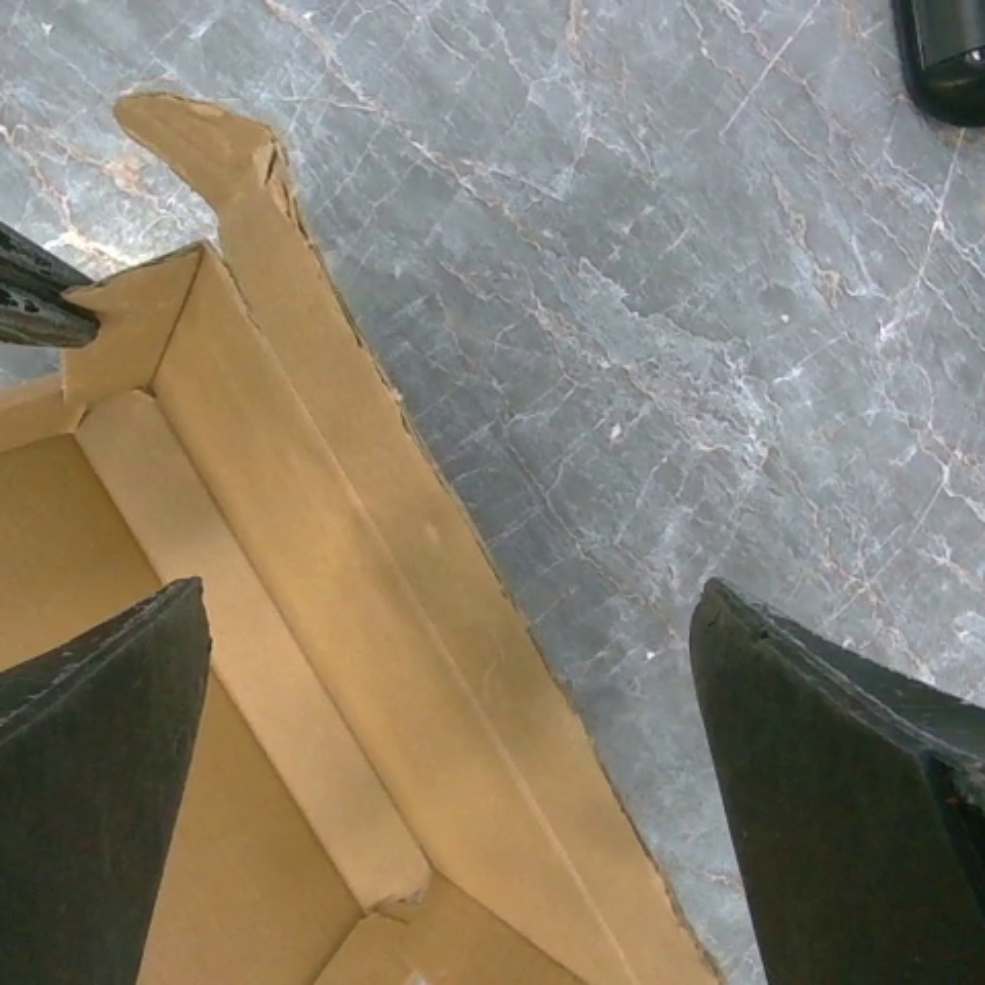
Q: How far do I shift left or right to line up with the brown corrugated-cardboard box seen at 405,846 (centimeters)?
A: From here, 1.6 cm left.
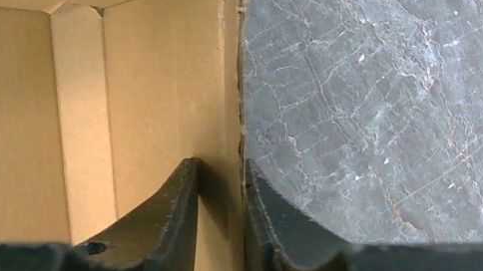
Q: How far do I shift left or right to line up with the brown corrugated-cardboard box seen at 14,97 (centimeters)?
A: From here, 10.4 cm left.
